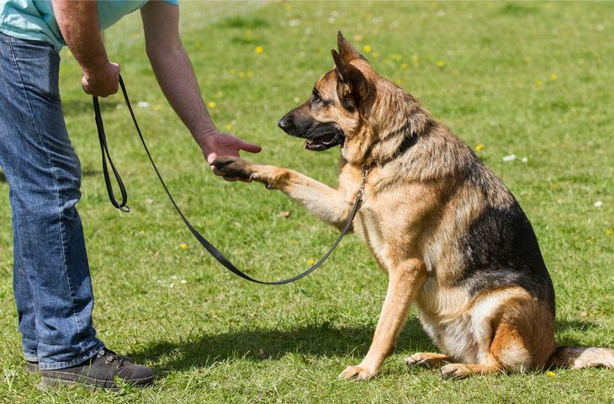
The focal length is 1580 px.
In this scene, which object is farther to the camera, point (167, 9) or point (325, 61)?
point (325, 61)

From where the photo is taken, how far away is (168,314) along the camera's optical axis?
9.86m

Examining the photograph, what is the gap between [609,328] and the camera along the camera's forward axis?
9.28 metres

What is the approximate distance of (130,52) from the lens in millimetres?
25969

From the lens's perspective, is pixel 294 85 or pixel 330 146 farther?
pixel 294 85

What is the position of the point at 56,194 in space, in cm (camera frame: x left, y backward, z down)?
(115, -725, -4)

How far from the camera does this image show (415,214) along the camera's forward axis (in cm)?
816

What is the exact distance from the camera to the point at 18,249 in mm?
7598

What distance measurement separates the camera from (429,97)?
21.1m

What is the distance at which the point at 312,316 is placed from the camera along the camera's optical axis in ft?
31.9

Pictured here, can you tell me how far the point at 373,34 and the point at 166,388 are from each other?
21379 mm

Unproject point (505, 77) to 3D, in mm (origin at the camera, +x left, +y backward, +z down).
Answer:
(-2902, -23047, -1822)

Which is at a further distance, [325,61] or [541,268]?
[325,61]

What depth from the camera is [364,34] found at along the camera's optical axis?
94.4 ft

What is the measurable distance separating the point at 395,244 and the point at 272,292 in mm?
2478

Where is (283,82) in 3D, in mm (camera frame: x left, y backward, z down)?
(347, -22891, -1725)

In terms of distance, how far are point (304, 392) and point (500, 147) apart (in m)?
9.53

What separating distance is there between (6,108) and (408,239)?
88.1 inches

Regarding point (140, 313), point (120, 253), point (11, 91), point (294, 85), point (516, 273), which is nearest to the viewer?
point (11, 91)

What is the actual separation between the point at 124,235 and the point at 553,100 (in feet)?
28.8

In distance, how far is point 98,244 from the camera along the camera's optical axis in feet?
40.4

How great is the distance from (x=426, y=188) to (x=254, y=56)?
59.5ft

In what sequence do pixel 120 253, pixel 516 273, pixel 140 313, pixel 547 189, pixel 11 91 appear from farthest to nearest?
pixel 547 189 → pixel 120 253 → pixel 140 313 → pixel 516 273 → pixel 11 91
